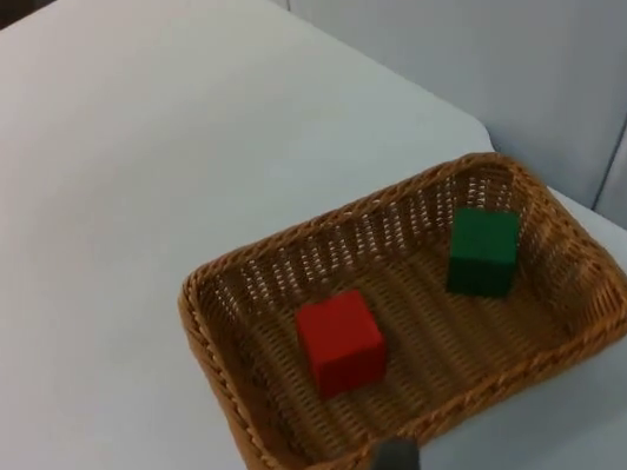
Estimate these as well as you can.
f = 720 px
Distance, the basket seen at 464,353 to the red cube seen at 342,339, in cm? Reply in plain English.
Looks like 10.5 cm.
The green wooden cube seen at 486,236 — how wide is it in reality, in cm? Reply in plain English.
Close to 4.7 cm.
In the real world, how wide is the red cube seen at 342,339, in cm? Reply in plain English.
That'd be about 5.2 cm.
